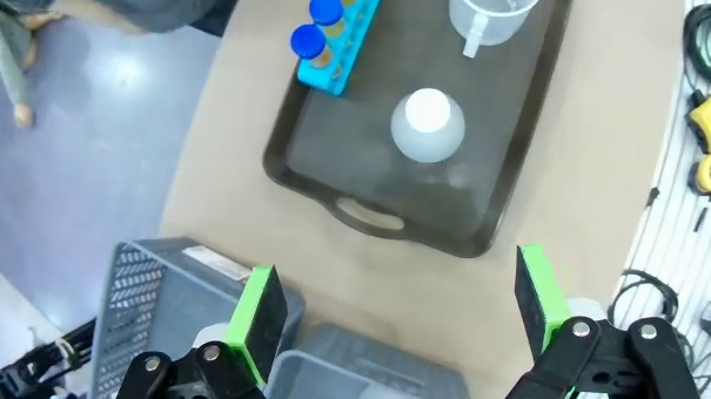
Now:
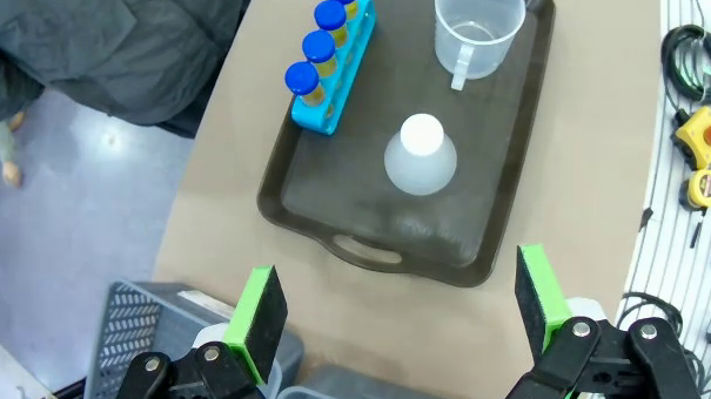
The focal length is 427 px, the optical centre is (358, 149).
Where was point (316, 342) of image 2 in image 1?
[317, 299]
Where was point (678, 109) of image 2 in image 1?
[695, 89]
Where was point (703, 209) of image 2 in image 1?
[710, 195]
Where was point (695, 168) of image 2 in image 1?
[706, 152]
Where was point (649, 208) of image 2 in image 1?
[656, 187]
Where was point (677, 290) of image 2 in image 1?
[676, 272]
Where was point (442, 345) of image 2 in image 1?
[438, 311]
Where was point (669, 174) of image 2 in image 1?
[680, 153]
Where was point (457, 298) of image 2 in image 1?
[457, 266]
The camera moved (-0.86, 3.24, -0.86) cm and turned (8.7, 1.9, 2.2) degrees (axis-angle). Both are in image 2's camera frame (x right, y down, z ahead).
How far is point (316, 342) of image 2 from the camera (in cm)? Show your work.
Same point in image 1: (317, 299)
Lens distortion: too large to triangulate
Estimated depth: about 48.4 cm
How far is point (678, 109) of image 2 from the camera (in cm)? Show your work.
Same point in image 1: (695, 89)
Lens distortion: too large to triangulate
Estimated depth: about 59.1 cm
